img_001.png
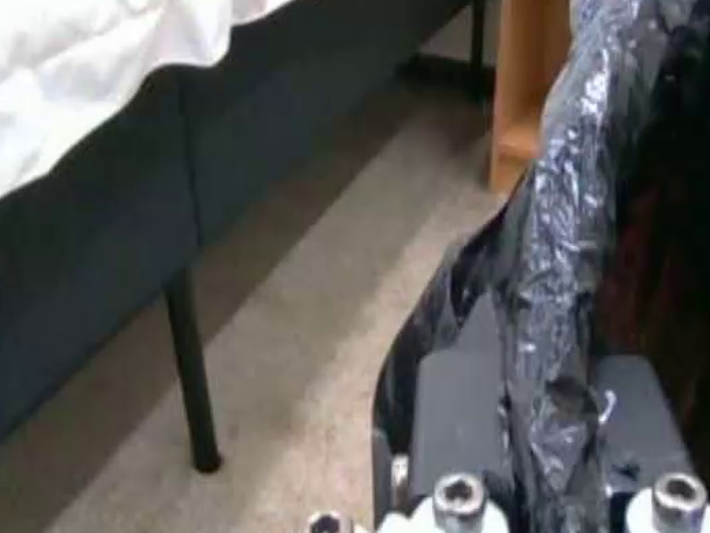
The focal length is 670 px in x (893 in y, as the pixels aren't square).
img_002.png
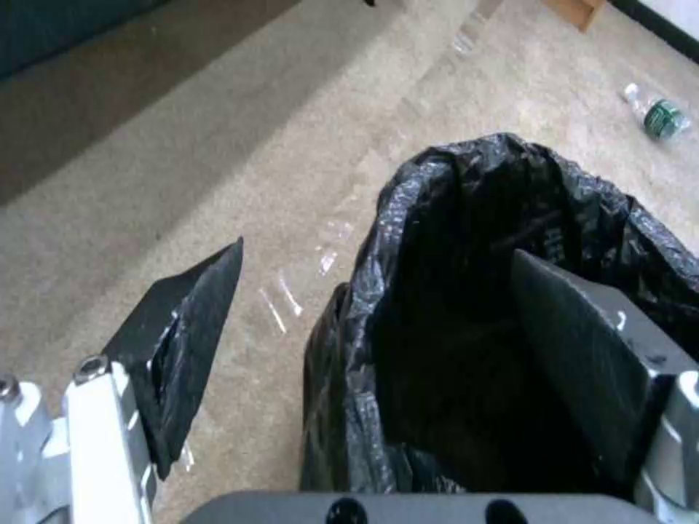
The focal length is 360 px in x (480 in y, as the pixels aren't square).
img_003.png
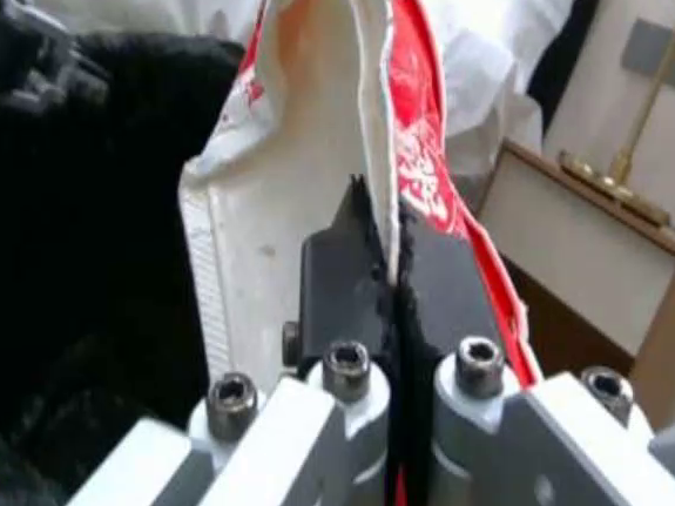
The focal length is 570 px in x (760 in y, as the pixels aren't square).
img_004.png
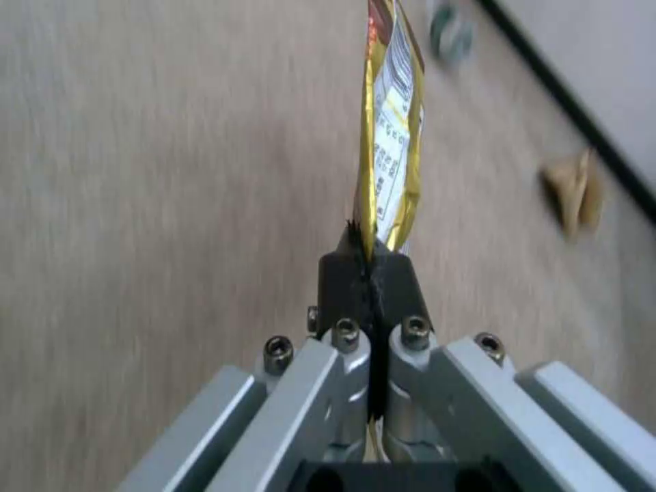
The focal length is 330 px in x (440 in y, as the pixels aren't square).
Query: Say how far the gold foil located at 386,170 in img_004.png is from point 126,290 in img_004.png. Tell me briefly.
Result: About 13.7 cm, straight-line.
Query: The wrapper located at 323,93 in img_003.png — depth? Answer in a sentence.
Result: I'd say 14.4 cm.
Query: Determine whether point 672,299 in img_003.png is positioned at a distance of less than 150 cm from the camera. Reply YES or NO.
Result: YES.
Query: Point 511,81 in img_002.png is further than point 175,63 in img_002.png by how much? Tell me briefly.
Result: About 27.0 cm further away.
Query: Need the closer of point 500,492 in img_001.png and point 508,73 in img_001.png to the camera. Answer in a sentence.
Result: I'd say point 500,492 in img_001.png.
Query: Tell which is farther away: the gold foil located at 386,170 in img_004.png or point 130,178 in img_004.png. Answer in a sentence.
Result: Point 130,178 in img_004.png is further away.
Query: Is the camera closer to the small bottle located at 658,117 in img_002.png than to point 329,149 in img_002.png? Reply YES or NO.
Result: NO.
